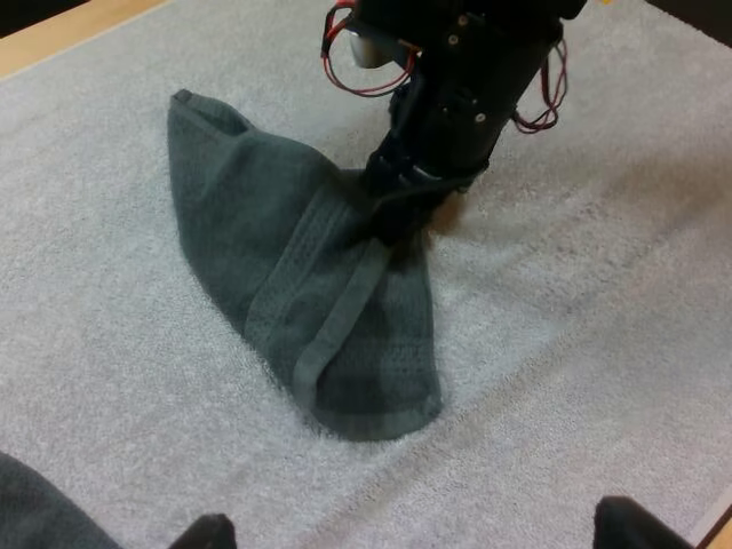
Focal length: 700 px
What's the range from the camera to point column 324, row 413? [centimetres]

41.6 centimetres

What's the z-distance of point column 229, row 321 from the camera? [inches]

17.5 inches

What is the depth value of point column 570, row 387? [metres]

0.426 metres

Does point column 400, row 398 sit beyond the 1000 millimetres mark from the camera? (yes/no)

No

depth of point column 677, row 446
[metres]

0.410 metres

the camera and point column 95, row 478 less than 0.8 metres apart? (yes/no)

Yes

